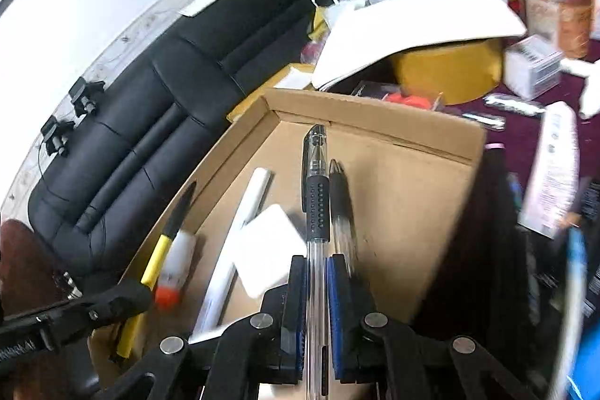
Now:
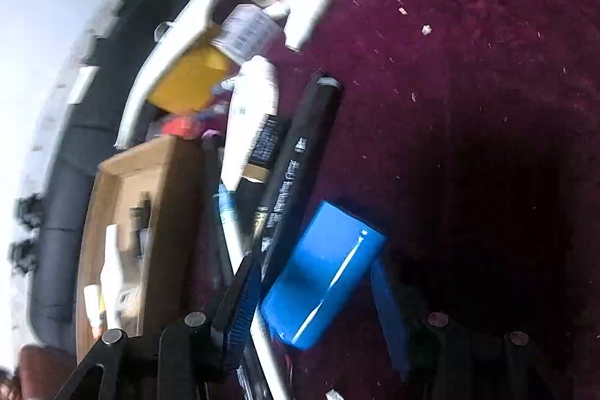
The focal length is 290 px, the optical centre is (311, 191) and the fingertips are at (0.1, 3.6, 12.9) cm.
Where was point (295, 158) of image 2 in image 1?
out of view
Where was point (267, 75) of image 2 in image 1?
[572, 127]
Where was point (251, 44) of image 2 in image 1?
[543, 81]
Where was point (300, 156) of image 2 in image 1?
out of view
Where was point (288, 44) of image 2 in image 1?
[583, 110]
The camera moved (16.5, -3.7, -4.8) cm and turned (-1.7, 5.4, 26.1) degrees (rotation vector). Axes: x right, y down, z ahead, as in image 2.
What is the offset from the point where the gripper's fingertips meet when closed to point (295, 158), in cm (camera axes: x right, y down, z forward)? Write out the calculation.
Match in image 1: out of view, so can't triangulate
Depth ≈ 15.2 cm
Right of the camera = (x − centre x) × depth ÷ focal length = (295 − 311) × 15.2 ÷ 290 = -0.8 cm
Down from the camera = (y − centre y) × depth ÷ focal length = (158 − 191) × 15.2 ÷ 290 = -1.7 cm
From the fingertips = (right, down, depth) − fingertips = (-0.8, -1.7, 15.2) − (0.1, 3.6, 12.9) = (-0.9, -5.3, 2.3) cm
Between the fingers? no
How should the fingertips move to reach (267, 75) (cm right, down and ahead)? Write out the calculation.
Match in image 1: (572, 127)
Lens distortion: too large to triangulate
Depth ≈ 19.7 cm
Right of the camera ≈ -3.2 cm
Down from the camera ≈ -8.5 cm
From the fingertips = (right, down, depth) − fingertips = (-3.2, -8.5, 19.7) − (0.1, 3.6, 12.9) = (-3.3, -12.1, 6.8) cm
Between the fingers? no
